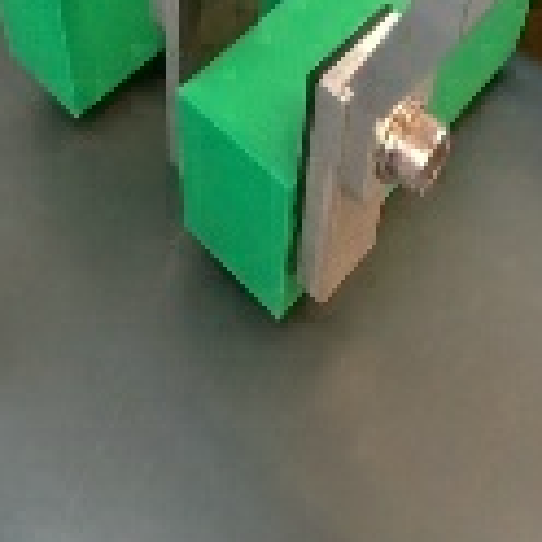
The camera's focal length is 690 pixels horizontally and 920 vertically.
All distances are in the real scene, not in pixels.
(1) Distance, pixel (395, 6) to pixel (133, 181)?
Solution: 0.072 metres
(2) Which of pixel (19, 465) and pixel (133, 181) is at the greater distance from the camera?
Solution: pixel (133, 181)
(3) What depth would a depth sensor at the camera report for pixel (137, 115)?
Solution: 0.189 metres
(4) Pixel (395, 6) — depth?
Solution: 0.169 metres
